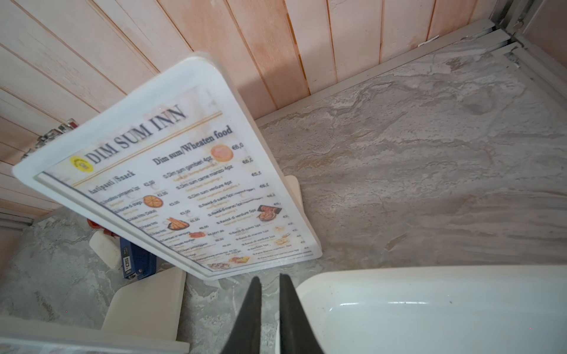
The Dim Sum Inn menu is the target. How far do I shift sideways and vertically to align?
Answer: left 72 mm, then up 25 mm
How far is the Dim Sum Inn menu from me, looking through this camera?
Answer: 144 mm
